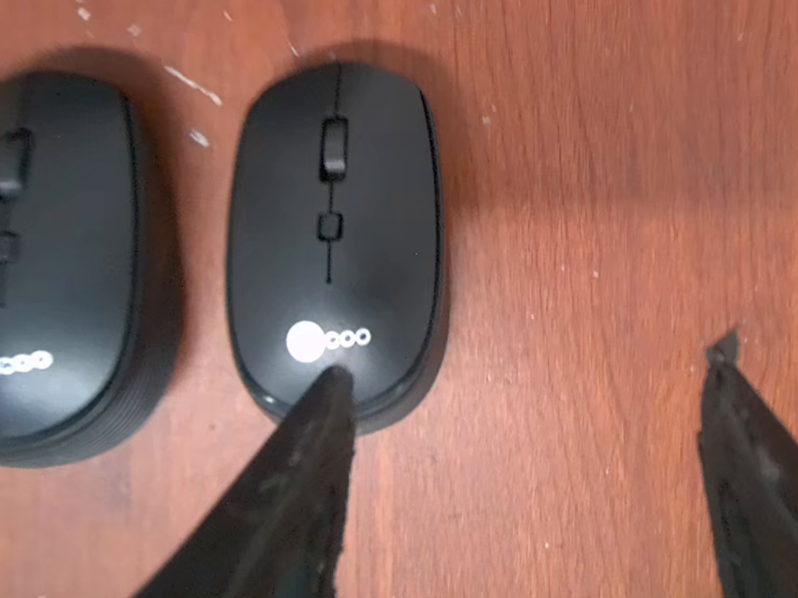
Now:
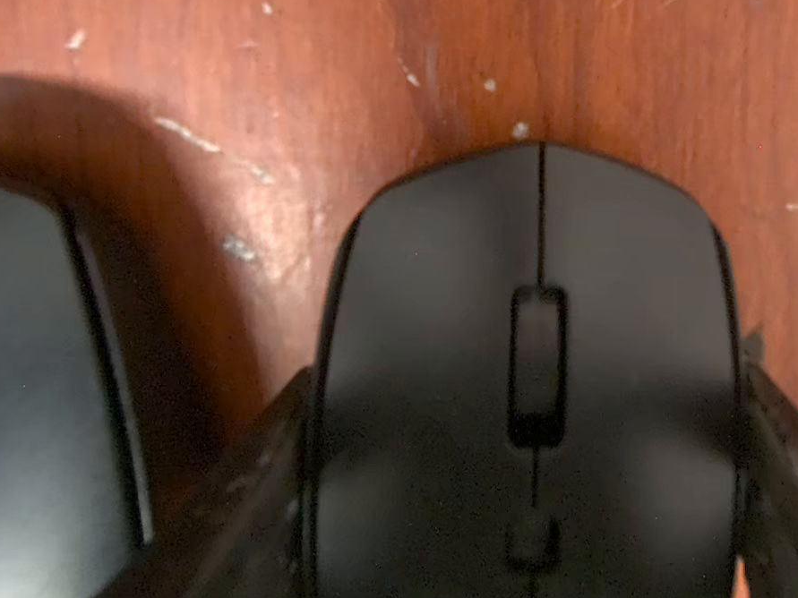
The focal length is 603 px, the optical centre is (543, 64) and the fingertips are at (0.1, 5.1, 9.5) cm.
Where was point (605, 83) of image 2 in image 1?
[388, 53]
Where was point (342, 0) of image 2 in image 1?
[263, 14]
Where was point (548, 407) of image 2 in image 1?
[338, 166]
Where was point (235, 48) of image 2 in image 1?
[210, 36]
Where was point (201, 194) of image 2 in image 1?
[183, 108]
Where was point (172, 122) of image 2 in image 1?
[175, 70]
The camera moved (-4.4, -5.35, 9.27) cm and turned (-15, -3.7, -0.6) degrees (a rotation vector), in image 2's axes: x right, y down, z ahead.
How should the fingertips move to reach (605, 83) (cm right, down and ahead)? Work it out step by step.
In image 1: (388, 53)
Lens distortion: small
Without the rotation = (388, 53) rotated by (15, 3.7, 0.6) degrees = (425, -110)
Parallax in y = -110 - 83 = -193 px
Pixels from centre = -110 - 64 = -174 px
Depth = (focal length · move down - pixels from centre · move ahead) / parallax = (603 · (-5.35) - (-174) · 9.27) / (-193) = (-3226.05 - (-1612.98)) / (-193) = -1613.07 / (-193) = 8.4 cm
Right of the camera = (x - centre x) · depth / focal length = (605 - 543) · 8.4 / 603 = 0.9 cm
Down from the camera = (y - centre y) · depth / focal length = (83 - 64) · 8.4 / 603 = 0.3 cm
Offset = (right, down, depth) - fingertips = (0.9, 0.3, 8.4) - (0.1, 5.1, 9.5) = (0.8, -4.8, -1.1) cm
If I closed now, would that point be between the fingertips? no
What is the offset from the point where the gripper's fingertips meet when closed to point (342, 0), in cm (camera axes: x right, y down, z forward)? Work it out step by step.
In image 1: (263, 14)
Lens distortion: small
Without the rotation = (263, 14) rotated by (15, 3.7, 0.6) degrees = (296, -151)
Parallax in y = -151 - 0 = -151 px
Pixels from centre = -151 - 64 = -215 px
Depth = (focal length · move down - pixels from centre · move ahead) / parallax = (603 · (-5.35) - (-215) · 9.27) / (-151) = (-3226.05 - (-1993.05)) / (-151) = -1233 / (-151) = 8.2 cm
Right of the camera = (x - centre x) · depth / focal length = (342 - 543) · 8.2 / 603 = -2.7 cm
Down from the camera = (y - centre y) · depth / focal length = (0 - 64) · 8.2 / 603 = -0.9 cm
Offset = (right, down, depth) - fingertips = (-2.7, -0.9, 8.2) - (0.1, 5.1, 9.5) = (-2.8, -6.0, -1.3) cm
If I closed now, would that point be between the fingertips? no
